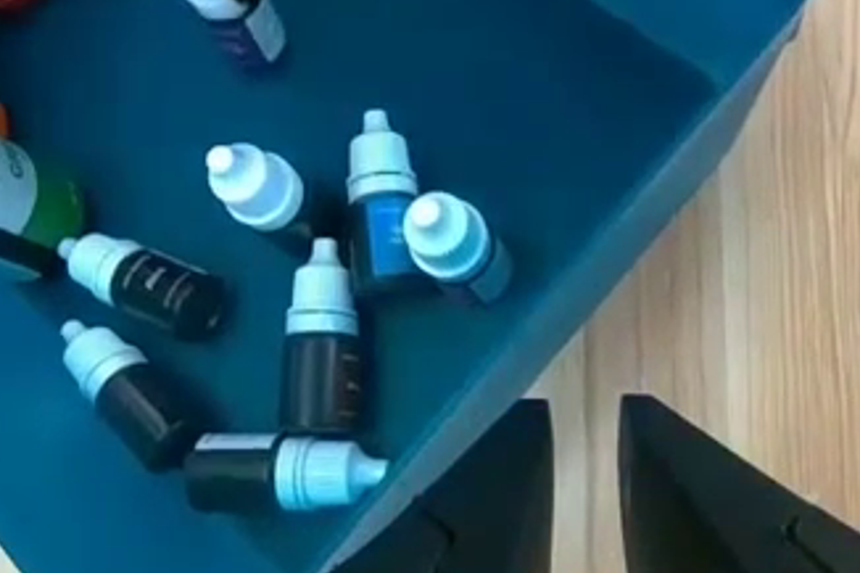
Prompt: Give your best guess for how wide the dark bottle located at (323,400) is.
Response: 1.7 cm or so.

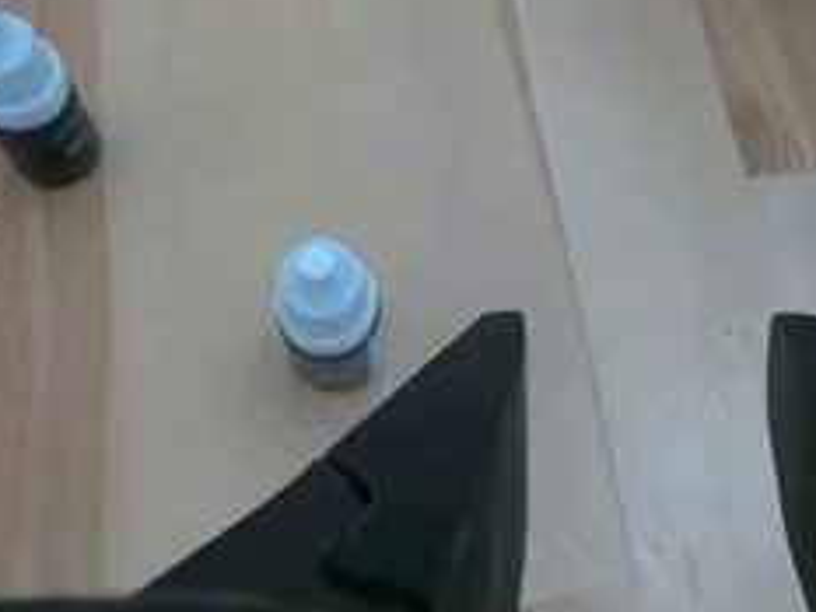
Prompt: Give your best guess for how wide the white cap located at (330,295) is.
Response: 1.7 cm or so.

